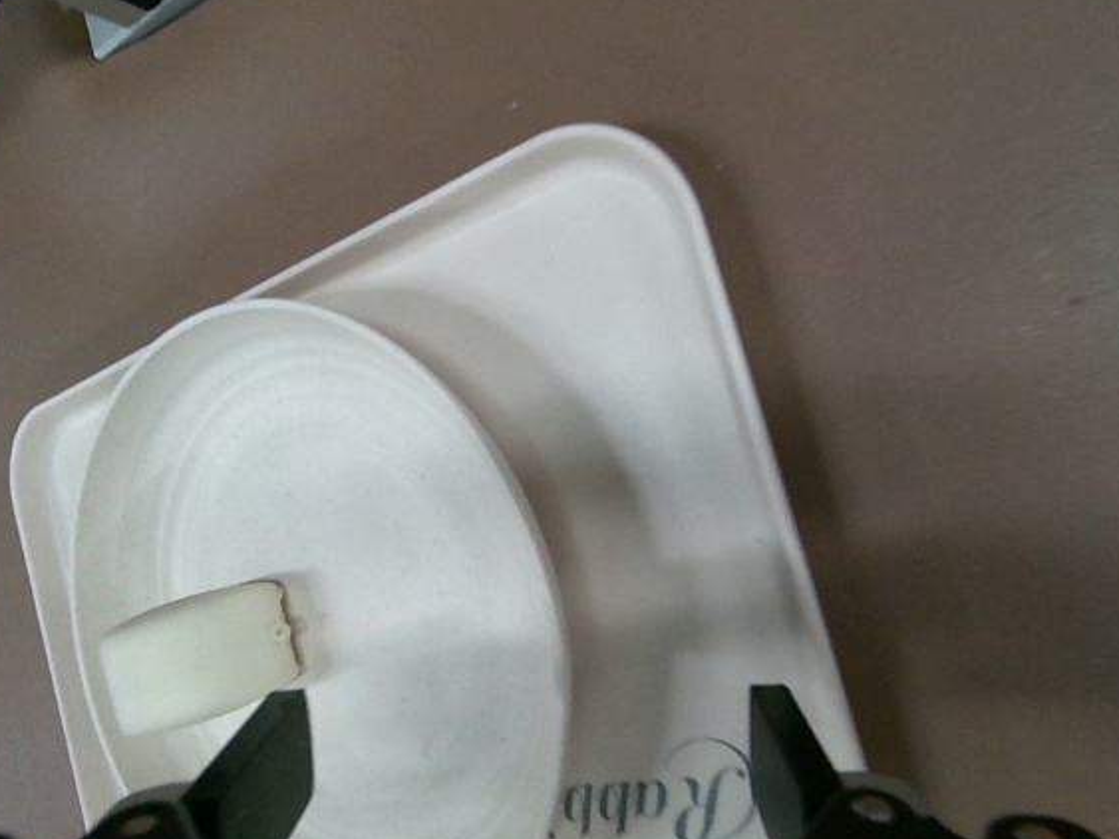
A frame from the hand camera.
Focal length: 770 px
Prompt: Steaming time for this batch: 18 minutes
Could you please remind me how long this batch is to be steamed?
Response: 18 minutes

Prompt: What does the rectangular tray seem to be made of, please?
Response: The tray seems to be made of hard, smooth plastic.

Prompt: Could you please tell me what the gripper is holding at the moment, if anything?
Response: Nothing, its jaws are open.

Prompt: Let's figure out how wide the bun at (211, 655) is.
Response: The bun at (211, 655): about 3.5 centimetres.

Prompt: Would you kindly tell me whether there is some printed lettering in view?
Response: Yes, there is.

